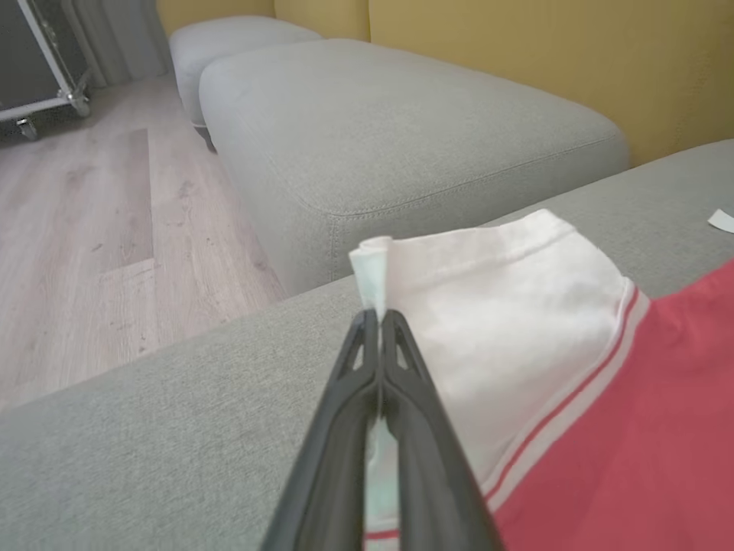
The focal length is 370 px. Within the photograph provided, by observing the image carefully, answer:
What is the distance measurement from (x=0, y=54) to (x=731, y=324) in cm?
247.7

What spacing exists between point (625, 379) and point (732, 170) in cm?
36.5

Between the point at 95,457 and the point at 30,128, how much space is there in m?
2.31

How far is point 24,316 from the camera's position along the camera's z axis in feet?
2.76

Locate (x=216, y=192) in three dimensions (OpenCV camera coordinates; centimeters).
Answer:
(-48.9, -27.0, 124.0)

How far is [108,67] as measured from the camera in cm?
261.1

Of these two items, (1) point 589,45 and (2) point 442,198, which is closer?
(2) point 442,198

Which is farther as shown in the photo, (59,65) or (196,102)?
(59,65)

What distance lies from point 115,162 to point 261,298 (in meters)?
1.13

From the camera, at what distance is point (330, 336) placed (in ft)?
0.79

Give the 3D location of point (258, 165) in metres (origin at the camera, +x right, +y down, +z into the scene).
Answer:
(-0.171, -0.172, 0.598)

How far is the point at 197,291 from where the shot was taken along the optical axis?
2.852 ft

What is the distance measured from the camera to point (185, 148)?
1.57 meters

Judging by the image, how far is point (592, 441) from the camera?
6.11 inches

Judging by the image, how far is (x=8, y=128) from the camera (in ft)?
6.53

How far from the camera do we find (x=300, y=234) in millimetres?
480

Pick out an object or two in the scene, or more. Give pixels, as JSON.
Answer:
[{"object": "white sleeve", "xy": [500, 306]}]

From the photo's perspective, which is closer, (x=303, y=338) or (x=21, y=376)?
(x=303, y=338)
